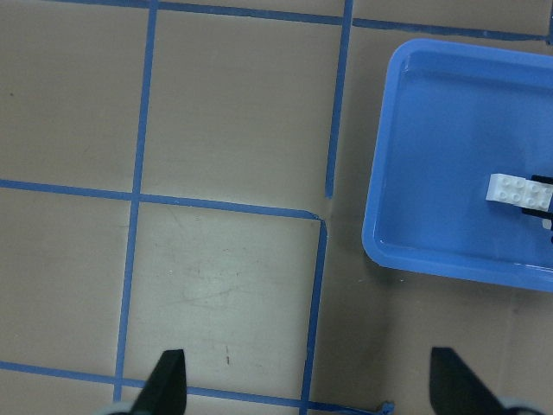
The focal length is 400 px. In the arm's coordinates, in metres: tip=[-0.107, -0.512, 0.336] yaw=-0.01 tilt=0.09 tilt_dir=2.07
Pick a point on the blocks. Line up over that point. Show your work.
Blocks: at (518, 190)
Where the gripper would land: (300, 246)
Error right in the image ≈ 0.255 m
Error up in the image ≈ 0.067 m
Image right, in the arm's axes = (cos(yaw), sin(yaw)) = (cos(-0.01), sin(-0.01)) = (1.000, -0.010)
Image up, in the arm's axes = (-sin(yaw), cos(yaw)) = (0.010, 1.000)
Move = error right * image right + error up * image up = 0.255 * (1.000, -0.010) + 0.067 * (0.010, 1.000) = (0.256, 0.064) m
New position = tip + move = (-0.107, -0.512) + (0.256, 0.064) = (0.149, -0.448) m
Length of the move = sqrt(0.256^2 + 0.064^2) = 0.264 m
Lined up before the move (within 0.02 m)? 0.264 >= 0.02, so no
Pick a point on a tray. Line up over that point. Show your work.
Tray: at (449, 174)
Where the gripper would land: (300, 246)
Error right in the image ≈ 0.183 m
Error up in the image ≈ 0.088 m
Image right, in the arm's axes = (cos(yaw), sin(yaw)) = (cos(-0.01), sin(-0.01)) = (1.000, -0.010)
Image up, in the arm's axes = (-sin(yaw), cos(yaw)) = (0.010, 1.000)
Move = error right * image right + error up * image up = 0.183 * (1.000, -0.010) + 0.088 * (0.010, 1.000) = (0.184, 0.086) m
New position = tip + move = (-0.107, -0.512) + (0.184, 0.086) = (0.077, -0.426) m
Length of the move = sqrt(0.184^2 + 0.086^2) = 0.203 m
Lined up before the move (within 0.02 m)? 0.203 >= 0.02, so no
